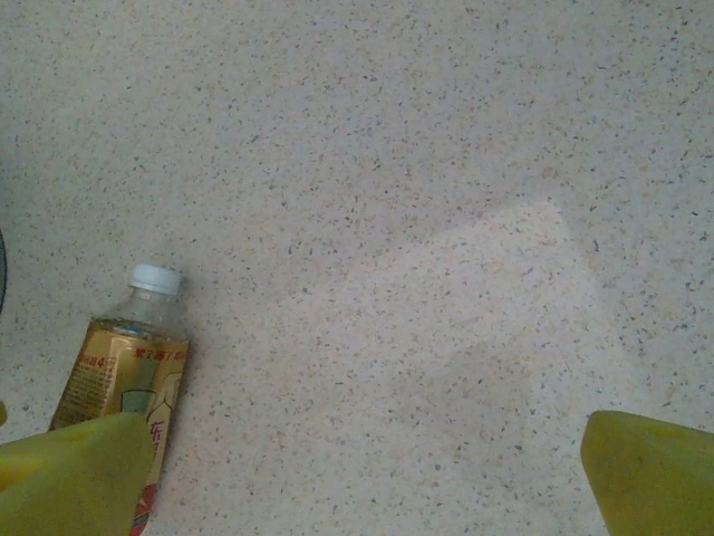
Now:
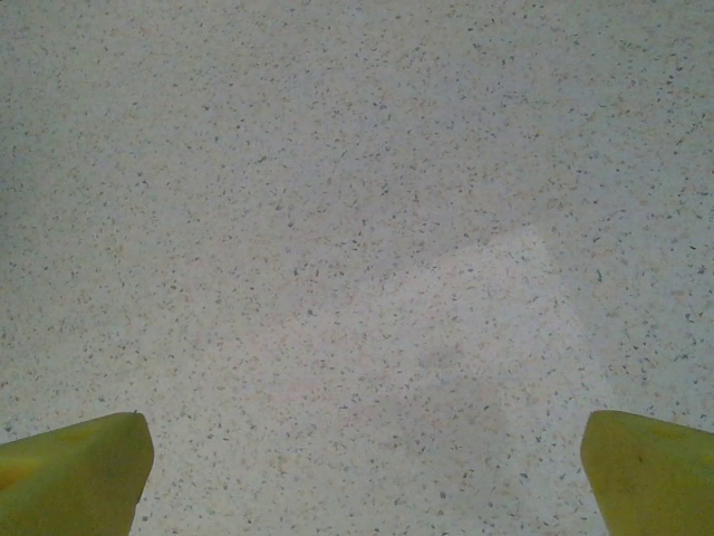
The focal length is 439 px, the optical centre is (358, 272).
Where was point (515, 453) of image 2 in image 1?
[509, 426]
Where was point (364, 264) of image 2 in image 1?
[357, 240]
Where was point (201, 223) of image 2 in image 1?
[197, 205]
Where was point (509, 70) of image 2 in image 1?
[503, 35]
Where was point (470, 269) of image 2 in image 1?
[463, 243]
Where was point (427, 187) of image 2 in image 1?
[420, 160]
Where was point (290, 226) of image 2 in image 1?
[284, 204]
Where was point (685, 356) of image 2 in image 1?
[684, 326]
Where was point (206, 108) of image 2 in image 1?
[198, 89]
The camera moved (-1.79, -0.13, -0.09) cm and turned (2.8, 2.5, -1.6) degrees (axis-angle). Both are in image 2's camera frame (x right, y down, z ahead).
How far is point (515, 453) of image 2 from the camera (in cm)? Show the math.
Same point in image 1: (509, 426)
Lens distortion: small
Without the rotation = (509, 426) rotated by (-2.8, -2.5, 1.6) degrees = (486, 452)
Disparity in x = 486 - 515 = -29 px
Pixels from centre = 486 - 358 = 128 px
Depth = (focal length × move right - pixels from centre × move ahead) / disparity = (439 × (-1.79) - 128 × (-0.09)) / (-29) = (-785.81 - (-11.52)) / (-29) = -774.29 / (-29) = 26.7 cm
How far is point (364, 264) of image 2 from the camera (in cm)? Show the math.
Same point in image 1: (357, 240)
Lens distortion: small
Without the rotation = (357, 240) rotated by (-2.8, -2.5, 1.6) degrees = (338, 261)
Disparity in x = 338 - 364 = -26 px
Pixels from centre = 338 - 358 = -20 px
Depth = (focal length × move right - pixels from centre × move ahead) / disparity = (439 × (-1.79) - (-20) × (-0.09)) / (-26) = (-785.81 - 1.8) / (-26) = -787.61 / (-26) = 30.3 cm
